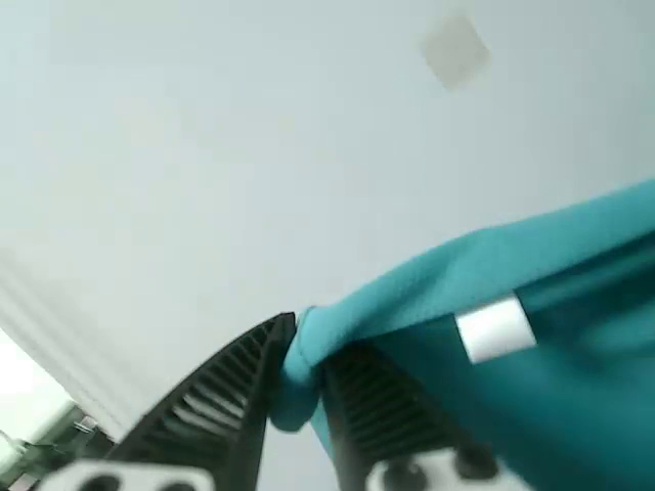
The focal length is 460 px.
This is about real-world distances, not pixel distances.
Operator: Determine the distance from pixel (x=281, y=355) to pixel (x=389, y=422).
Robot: 0.04 m
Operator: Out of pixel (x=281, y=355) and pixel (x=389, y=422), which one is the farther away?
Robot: Pixel (x=281, y=355)
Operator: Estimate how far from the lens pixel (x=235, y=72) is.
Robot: 0.49 m
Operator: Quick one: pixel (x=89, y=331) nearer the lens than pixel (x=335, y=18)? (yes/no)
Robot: No
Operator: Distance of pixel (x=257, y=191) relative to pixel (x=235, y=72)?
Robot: 0.13 m
